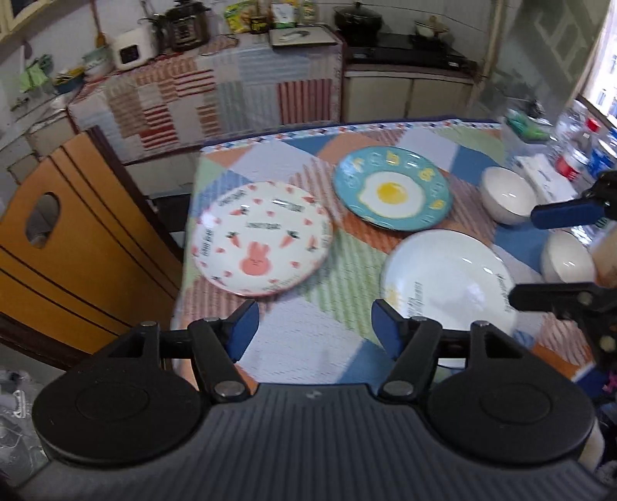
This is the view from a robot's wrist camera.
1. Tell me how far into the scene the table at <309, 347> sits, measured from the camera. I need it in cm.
roughly 33.1 cm
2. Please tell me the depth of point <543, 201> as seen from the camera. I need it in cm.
roughly 41.9 cm
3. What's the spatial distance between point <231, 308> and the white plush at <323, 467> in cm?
not in this picture
